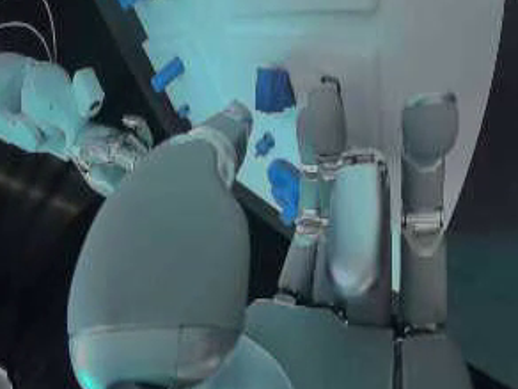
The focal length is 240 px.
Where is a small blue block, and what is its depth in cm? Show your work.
Pixel: (275, 89)
Opposite edges: (256, 89), (293, 89)
Apparent span = 293 - 256 = 37 px
Real span ≈ 2.4 cm
Depth = focal length · real span / apparent span = 240 · 2.4 / 37 = 15.6 cm
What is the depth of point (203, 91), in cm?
26.9
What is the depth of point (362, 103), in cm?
12.2
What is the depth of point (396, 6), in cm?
8.3
